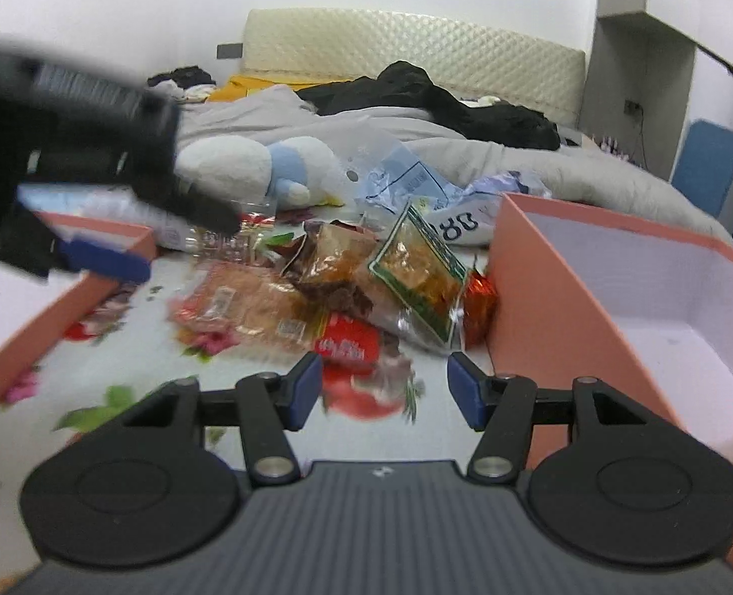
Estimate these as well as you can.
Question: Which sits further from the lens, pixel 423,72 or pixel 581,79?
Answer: pixel 581,79

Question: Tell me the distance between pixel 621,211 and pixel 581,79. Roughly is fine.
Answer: 144 cm

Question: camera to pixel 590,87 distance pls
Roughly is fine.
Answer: 149 cm

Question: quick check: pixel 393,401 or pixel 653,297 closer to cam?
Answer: pixel 393,401

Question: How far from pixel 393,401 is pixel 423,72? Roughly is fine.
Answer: 113 cm

